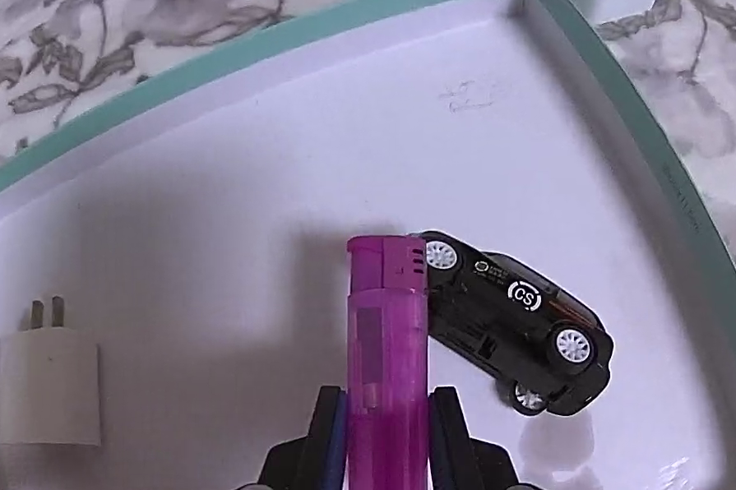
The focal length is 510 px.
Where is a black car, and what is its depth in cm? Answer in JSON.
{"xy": [525, 322], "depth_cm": 13.0}
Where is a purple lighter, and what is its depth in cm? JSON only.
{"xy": [385, 338], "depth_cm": 11.9}
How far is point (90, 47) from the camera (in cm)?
23.3
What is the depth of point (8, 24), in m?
0.261
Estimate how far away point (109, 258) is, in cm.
18.7
